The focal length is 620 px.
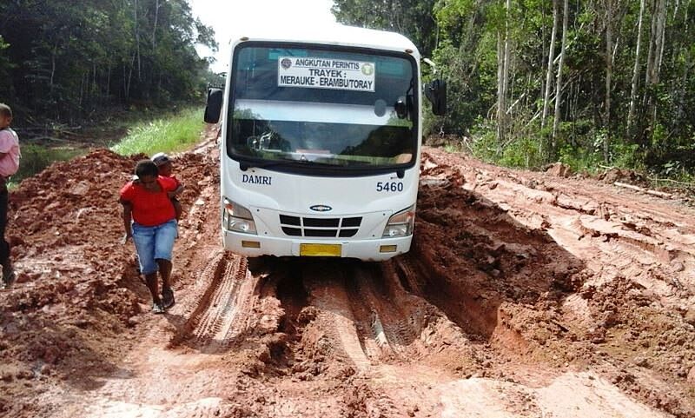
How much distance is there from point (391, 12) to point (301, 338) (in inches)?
1248

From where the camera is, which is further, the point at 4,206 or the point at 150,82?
the point at 150,82

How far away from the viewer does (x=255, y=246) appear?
6469 mm

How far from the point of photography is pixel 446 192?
10953 millimetres

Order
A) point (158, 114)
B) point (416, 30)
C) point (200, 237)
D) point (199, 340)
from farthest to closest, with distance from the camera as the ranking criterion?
point (158, 114) → point (416, 30) → point (200, 237) → point (199, 340)

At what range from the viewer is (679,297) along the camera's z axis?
573 cm

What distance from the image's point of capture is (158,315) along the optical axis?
5.84 m

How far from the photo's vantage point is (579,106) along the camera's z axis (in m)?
19.8

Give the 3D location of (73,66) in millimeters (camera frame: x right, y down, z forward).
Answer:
(-13182, -6852, 29609)

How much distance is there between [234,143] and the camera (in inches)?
256

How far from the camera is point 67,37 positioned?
91.0ft

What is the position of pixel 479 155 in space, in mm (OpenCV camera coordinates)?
(4337, -1735, 20156)

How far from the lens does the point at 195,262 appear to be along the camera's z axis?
7.69 metres

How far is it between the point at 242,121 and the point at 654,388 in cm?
451

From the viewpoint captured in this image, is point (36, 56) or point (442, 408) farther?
point (36, 56)

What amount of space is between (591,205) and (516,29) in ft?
34.2

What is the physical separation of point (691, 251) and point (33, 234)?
8.02 m

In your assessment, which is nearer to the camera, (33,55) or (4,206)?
(4,206)

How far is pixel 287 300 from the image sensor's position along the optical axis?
6672 millimetres

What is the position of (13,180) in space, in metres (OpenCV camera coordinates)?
(-8.35, -0.72, 15.40)

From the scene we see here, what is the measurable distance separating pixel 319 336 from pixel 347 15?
3544cm

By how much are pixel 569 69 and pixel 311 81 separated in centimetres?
1341

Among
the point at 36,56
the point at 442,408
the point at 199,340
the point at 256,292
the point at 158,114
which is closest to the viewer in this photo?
the point at 442,408
